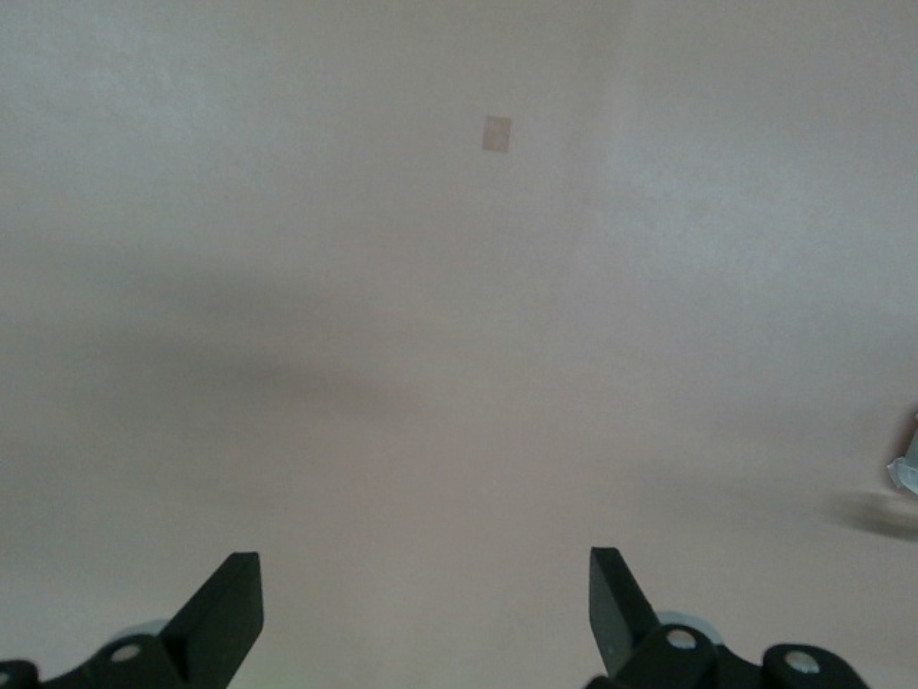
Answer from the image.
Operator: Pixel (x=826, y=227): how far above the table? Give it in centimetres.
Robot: 0.0 cm.
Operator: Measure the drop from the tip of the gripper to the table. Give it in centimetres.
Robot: 37.4 cm.
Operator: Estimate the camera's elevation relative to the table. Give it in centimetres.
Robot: 52.2 cm.
